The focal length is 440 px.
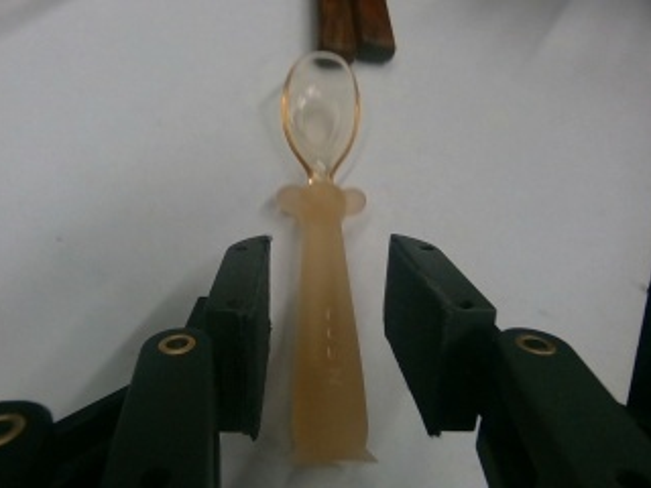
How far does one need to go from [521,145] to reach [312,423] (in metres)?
0.145

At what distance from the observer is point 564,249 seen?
16.6cm

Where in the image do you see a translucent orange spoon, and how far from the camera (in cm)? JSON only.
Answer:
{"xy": [328, 336], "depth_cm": 9.9}

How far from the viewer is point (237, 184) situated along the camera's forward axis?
14.3 centimetres

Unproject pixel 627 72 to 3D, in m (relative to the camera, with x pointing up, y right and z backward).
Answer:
(0.084, 0.147, -0.228)

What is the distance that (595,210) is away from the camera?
0.586ft

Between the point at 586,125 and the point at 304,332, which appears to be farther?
the point at 586,125

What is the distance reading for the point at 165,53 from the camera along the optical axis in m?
0.161

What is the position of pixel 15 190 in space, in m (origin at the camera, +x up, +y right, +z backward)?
(0.016, -0.092, -0.123)

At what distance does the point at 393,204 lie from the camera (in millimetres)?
155

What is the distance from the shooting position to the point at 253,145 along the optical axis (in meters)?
0.152

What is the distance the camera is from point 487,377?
0.068 meters

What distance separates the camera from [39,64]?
0.475 feet

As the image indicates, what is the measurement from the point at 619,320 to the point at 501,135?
0.080 m

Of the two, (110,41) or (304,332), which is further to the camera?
(110,41)

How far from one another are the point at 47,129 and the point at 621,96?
244mm

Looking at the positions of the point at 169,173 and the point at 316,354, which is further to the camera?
the point at 169,173

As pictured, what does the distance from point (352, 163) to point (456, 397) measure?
0.104m
